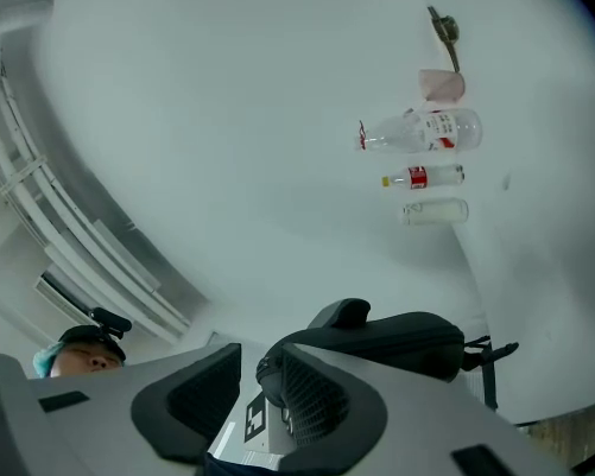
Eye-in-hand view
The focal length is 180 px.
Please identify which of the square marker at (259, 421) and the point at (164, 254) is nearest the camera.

square marker at (259, 421)

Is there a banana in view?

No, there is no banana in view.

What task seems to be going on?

Someone seems to be using a gripper to handle or arrange items such as bottles and a cup on a white surface.

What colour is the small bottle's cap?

The small bottle's cap is yellow.

